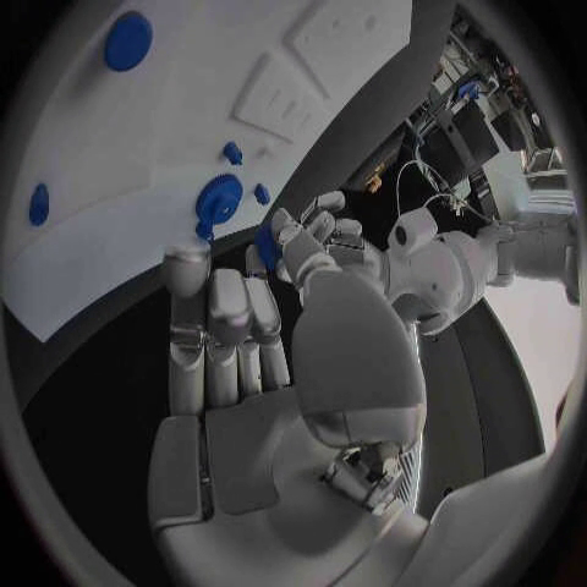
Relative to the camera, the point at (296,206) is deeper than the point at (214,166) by 29.9 cm.
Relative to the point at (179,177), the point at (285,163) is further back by 10.6 cm.
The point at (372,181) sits 150.4 cm from the camera.
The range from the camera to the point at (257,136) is 14.2 cm.
